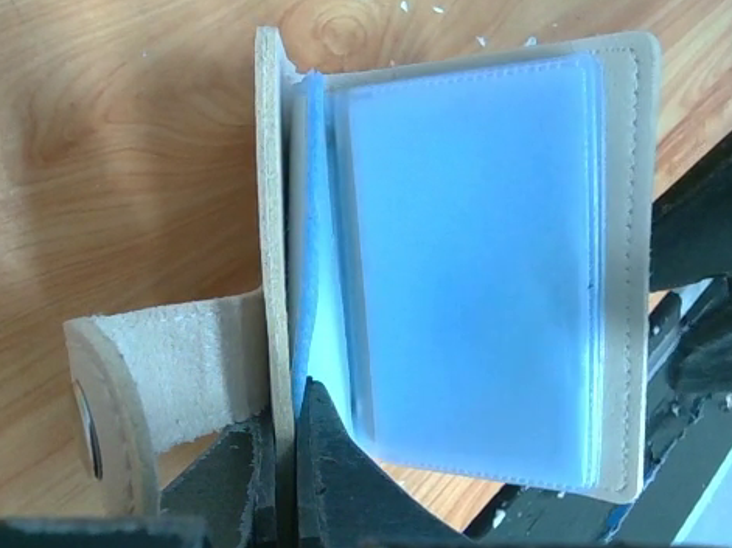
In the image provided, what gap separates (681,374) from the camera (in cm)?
12.9

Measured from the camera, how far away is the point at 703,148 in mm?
337

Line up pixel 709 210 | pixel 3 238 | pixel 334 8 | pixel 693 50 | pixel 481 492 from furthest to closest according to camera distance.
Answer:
pixel 693 50 → pixel 481 492 → pixel 334 8 → pixel 709 210 → pixel 3 238

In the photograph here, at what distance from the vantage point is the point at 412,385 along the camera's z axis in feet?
0.449

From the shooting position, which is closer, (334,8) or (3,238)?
(3,238)

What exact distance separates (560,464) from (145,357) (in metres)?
0.086

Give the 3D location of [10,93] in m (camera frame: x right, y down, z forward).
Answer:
(-0.067, -0.034, 0.122)

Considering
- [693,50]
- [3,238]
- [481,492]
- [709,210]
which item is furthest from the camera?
[693,50]

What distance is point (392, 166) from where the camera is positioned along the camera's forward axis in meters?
0.128

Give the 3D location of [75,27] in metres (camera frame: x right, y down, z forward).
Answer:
(-0.058, -0.049, 0.130)

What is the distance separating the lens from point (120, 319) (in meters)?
0.089

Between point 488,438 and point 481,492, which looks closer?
point 488,438

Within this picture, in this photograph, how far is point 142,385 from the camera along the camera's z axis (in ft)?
0.293

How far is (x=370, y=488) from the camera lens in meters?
0.087

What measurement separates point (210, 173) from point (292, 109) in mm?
54

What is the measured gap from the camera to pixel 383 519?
0.076 meters

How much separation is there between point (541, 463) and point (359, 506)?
6.6 cm

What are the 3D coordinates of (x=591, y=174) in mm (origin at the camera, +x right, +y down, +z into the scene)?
(38, -17, 121)

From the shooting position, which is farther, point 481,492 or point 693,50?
point 693,50

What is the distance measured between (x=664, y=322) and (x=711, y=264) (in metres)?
0.180

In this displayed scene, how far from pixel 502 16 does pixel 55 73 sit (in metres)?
0.147

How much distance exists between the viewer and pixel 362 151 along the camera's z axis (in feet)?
0.418

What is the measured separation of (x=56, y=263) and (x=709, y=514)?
15.21 inches
